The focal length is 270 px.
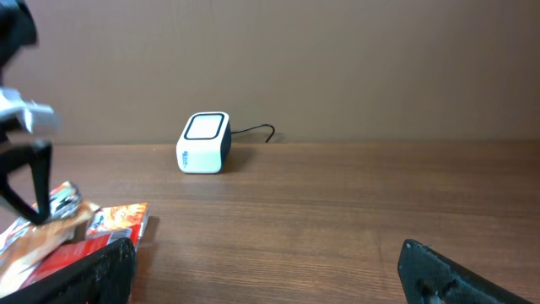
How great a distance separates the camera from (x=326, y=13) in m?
0.525

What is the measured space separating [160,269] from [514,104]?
69.8cm

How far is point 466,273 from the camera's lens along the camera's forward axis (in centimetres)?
6.9

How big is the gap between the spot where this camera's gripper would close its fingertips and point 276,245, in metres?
0.267

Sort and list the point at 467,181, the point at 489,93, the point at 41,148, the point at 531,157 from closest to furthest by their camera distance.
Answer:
the point at 41,148 → the point at 467,181 → the point at 531,157 → the point at 489,93

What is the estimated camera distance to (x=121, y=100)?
0.674 metres

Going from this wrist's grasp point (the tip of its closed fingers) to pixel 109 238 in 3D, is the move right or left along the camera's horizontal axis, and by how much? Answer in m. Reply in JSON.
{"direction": "left", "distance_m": 0.193}

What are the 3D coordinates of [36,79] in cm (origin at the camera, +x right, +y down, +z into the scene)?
(-58.4, -18.0, 68.5)

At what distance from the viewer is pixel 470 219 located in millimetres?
363

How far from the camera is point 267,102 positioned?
621 mm

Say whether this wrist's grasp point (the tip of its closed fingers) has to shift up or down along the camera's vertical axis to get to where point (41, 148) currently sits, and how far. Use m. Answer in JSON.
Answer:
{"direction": "up", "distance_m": 0.037}

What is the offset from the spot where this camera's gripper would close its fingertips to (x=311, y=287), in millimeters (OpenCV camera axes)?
(47, 110, 195)

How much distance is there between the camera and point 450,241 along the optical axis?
13.01 inches

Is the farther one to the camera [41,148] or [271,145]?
[271,145]

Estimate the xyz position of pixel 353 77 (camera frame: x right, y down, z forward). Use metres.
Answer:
(0.180, -0.153, 0.568)

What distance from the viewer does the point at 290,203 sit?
426mm

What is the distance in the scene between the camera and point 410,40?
0.522 meters

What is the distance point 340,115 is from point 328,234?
323mm

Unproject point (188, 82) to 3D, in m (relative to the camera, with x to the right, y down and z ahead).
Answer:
(-0.181, -0.158, 0.629)

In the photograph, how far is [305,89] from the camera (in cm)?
59.5

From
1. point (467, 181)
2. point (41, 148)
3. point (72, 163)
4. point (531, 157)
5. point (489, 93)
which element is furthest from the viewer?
point (72, 163)

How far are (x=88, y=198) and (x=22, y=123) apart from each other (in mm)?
266

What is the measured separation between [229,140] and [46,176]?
34.5 centimetres

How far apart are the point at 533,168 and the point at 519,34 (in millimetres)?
242

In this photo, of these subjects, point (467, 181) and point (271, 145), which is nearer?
point (467, 181)

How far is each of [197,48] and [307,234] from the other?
0.454m
